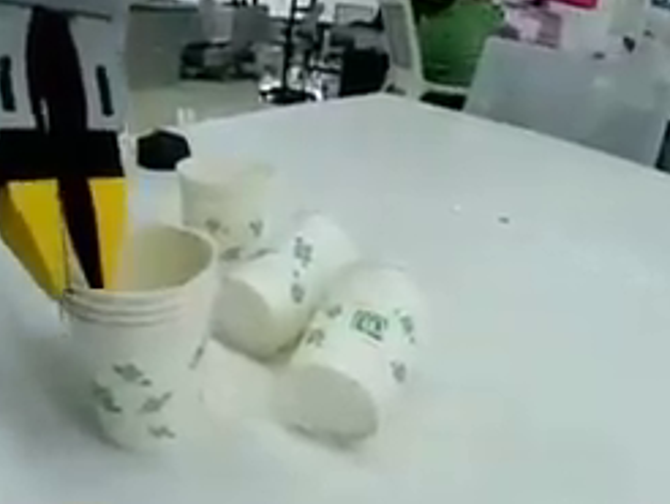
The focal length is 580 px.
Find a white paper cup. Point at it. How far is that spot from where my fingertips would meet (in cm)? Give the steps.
Where the fingertips would meet: at (417, 480), depth ≈ 12.8 cm
White paper cup: at (347, 377), depth ≈ 26.2 cm
Ahead = object depth - fingertip depth = 26.2 - 12.8 = 13.4 cm
Right of the fingertips ≈ -2.2 cm
Down from the fingertips ≈ 0.6 cm
Straight-line distance = √(ahead² + right² + down²) = √(13.4² + (-2.2)² + 0.6²) = 13.6 cm
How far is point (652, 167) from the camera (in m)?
1.09
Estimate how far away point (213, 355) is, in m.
0.33
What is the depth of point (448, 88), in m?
2.23
